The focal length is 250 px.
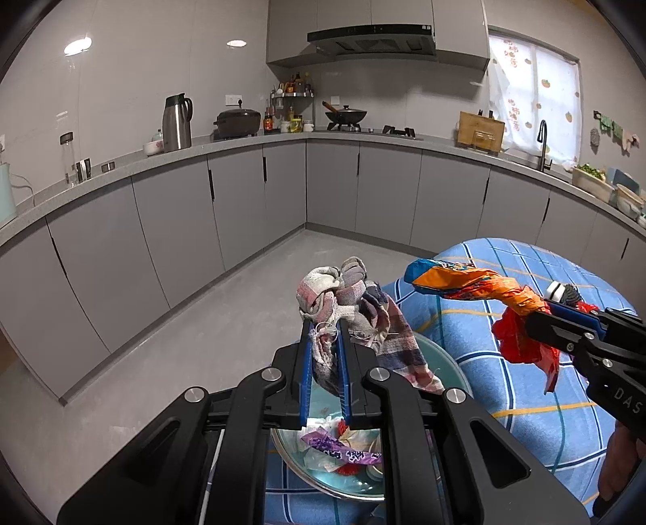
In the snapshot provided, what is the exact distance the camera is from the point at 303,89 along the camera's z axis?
1801 millimetres

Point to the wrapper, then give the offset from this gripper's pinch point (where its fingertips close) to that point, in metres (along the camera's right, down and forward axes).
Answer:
(477, 285), offset (0.102, -0.021, 0.011)

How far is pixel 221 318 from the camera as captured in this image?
112.4 cm

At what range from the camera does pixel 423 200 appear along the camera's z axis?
1.418m

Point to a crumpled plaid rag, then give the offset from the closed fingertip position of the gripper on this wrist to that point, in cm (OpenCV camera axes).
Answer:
(355, 298), offset (1.7, -1.7, -0.3)

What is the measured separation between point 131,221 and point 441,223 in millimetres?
1637

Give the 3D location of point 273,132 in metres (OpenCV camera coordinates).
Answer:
(-0.419, -1.117, 1.862)

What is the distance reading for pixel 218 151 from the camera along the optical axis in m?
1.003

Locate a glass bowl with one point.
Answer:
(445, 364)

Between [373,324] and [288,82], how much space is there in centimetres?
250.6

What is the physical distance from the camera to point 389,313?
0.479 feet

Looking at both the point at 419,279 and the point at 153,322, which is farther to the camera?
the point at 153,322

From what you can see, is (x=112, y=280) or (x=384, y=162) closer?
(x=112, y=280)

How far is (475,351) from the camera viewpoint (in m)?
0.239

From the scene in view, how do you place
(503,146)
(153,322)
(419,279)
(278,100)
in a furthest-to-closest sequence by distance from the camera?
(278,100) > (503,146) > (153,322) > (419,279)

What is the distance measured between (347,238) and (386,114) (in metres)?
1.092

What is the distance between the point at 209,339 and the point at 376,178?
133.1cm

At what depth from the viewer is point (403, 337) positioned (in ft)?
0.486

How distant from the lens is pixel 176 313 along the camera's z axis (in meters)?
1.085

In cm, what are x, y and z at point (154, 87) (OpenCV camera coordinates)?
(-102.7, -107.7, 94.5)
